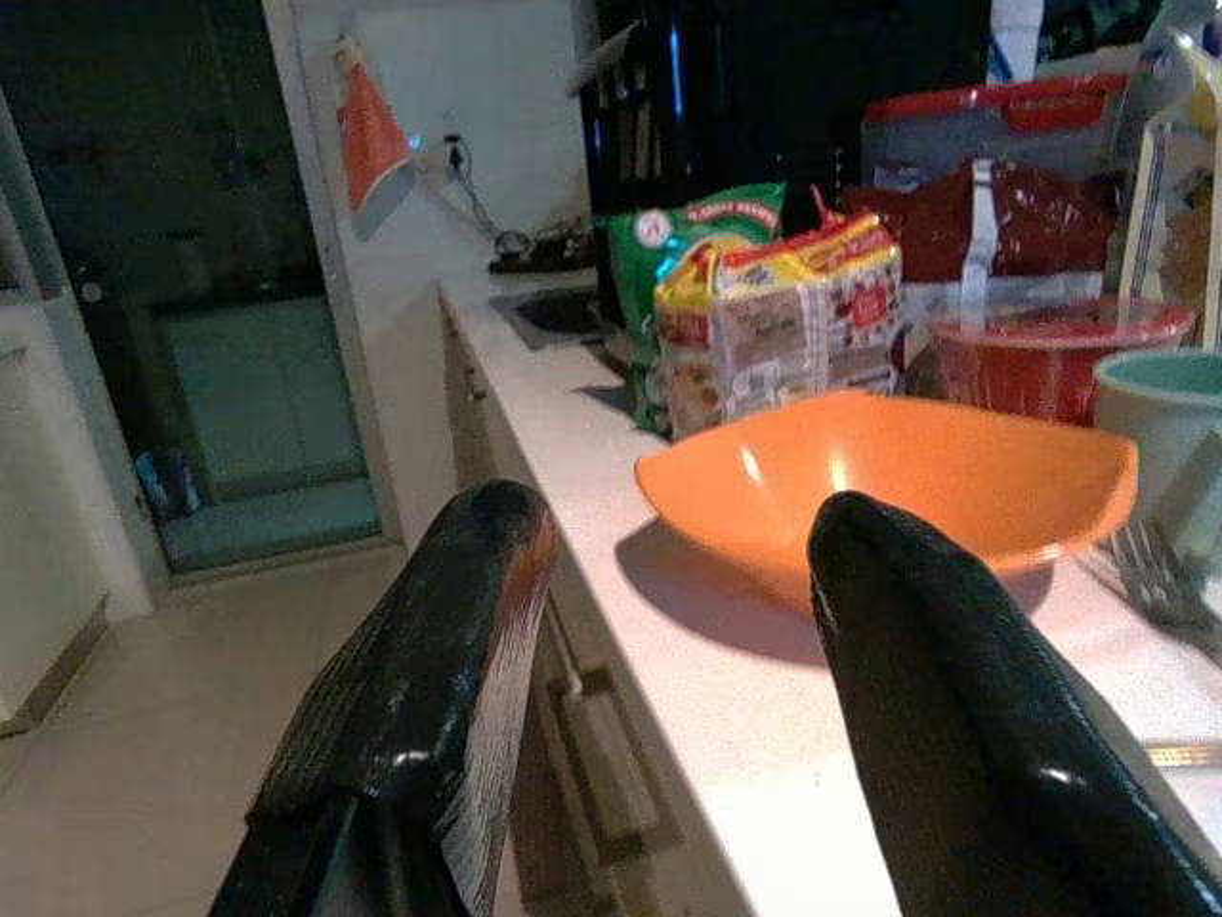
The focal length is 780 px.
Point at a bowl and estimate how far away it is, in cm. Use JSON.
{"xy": [711, 488], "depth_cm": 37.5}
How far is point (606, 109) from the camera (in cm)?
73.6
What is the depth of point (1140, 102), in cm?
48.4
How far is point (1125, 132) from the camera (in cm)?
50.1
